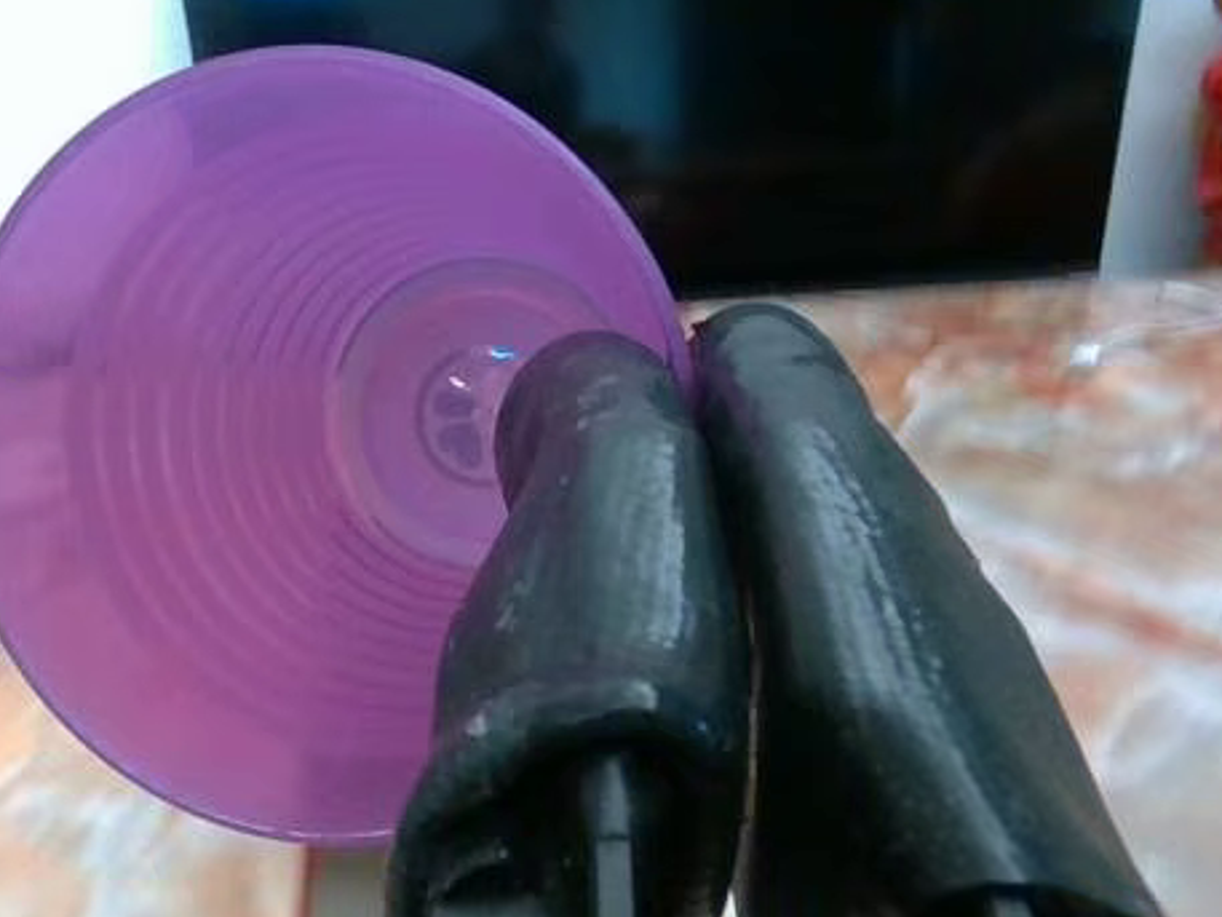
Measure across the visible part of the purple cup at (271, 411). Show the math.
Actual size ≈ 8.1 cm
Endpoints: (70, 723), (479, 89)
Apparent size = √((479 − 70)² + (723 − 89)²) = 754 px
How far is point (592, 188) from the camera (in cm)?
11.6
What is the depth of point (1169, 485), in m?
0.519
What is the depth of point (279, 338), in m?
0.139
